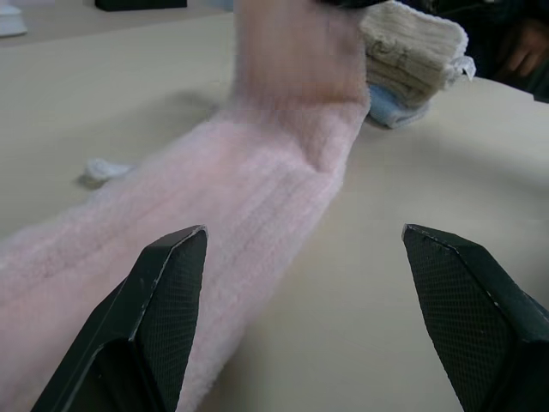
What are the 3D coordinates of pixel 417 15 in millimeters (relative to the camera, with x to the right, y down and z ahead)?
(168, -227, 395)

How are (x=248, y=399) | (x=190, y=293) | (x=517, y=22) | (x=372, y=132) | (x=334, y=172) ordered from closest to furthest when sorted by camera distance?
(x=190, y=293) < (x=248, y=399) < (x=334, y=172) < (x=372, y=132) < (x=517, y=22)

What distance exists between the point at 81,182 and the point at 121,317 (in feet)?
0.559

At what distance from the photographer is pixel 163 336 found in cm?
6.7

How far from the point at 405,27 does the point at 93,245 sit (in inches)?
15.62

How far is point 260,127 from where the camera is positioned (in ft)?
0.866

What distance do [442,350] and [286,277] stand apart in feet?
0.304

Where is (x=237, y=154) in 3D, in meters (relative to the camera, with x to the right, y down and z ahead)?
(-0.026, -0.036, 0.234)

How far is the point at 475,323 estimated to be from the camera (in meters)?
0.067

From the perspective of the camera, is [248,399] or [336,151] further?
[336,151]

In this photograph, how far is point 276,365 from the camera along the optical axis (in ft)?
0.432

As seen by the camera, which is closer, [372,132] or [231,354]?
[231,354]

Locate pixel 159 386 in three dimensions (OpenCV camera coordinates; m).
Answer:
(-0.022, 0.034, 0.063)

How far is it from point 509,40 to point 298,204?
3.119 feet

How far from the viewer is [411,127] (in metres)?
0.350

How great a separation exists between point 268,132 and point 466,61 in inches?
9.41

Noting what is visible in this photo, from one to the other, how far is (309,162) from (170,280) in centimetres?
17.8

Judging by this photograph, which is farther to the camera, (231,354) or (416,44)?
(416,44)

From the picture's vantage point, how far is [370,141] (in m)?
0.307

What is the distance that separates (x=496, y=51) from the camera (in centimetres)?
87.7

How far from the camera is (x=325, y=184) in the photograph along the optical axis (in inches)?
8.91

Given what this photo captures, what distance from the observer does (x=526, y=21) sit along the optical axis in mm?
812

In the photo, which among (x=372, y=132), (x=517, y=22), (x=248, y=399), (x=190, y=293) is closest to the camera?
(x=190, y=293)
